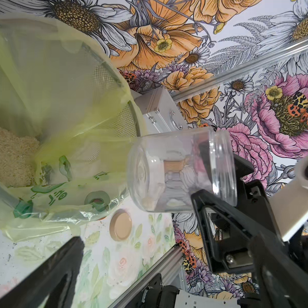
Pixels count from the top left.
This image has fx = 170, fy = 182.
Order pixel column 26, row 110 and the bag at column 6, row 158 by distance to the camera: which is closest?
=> Pixel column 26, row 110 is closer to the camera.
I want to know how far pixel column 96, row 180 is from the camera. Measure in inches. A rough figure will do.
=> Roughly 11 in from the viewpoint.
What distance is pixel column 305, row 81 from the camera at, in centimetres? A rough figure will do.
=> 63 cm.
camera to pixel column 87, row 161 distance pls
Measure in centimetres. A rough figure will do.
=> Maybe 36 cm.
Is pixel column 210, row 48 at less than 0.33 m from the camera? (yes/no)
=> no
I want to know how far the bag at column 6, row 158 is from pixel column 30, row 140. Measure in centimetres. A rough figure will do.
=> approx 5 cm
